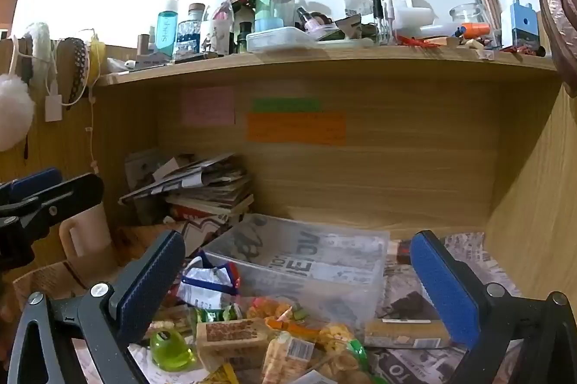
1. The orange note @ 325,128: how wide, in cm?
6.1 centimeters
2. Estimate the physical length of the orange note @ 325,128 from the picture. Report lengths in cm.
20.5 centimeters
